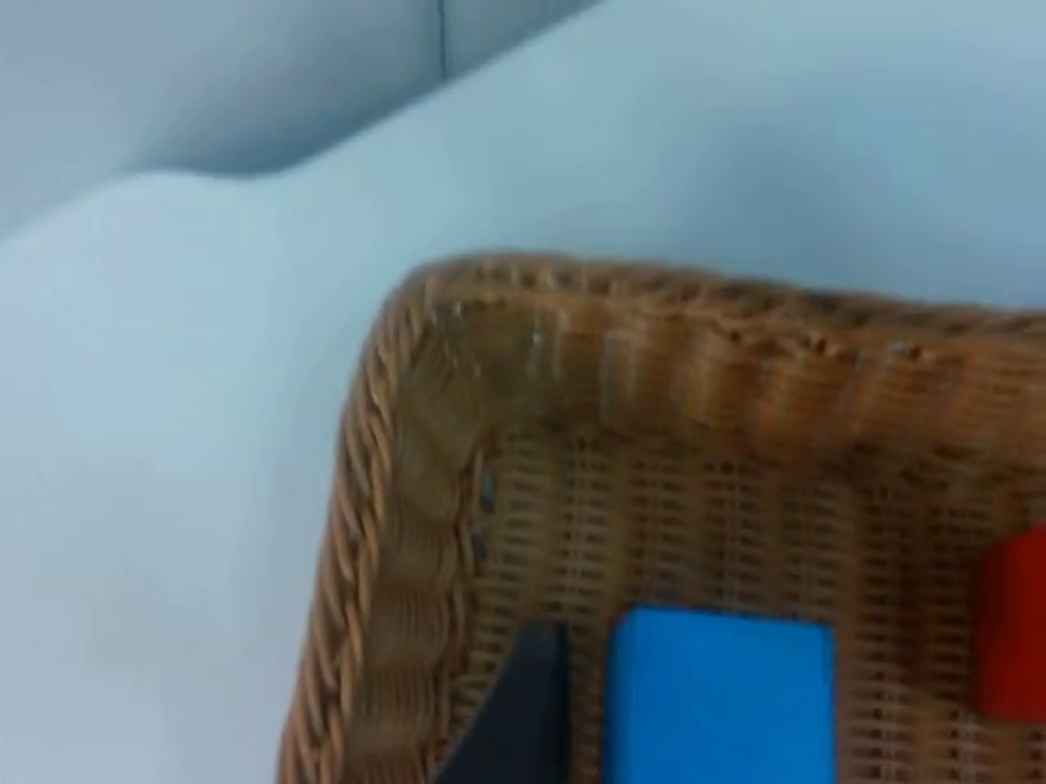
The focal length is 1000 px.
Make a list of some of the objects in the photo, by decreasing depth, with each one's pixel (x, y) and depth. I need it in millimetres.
- brown wicker basket: [523, 438], 314 mm
- red cube: [1010, 618], 278 mm
- blue cube: [693, 698], 242 mm

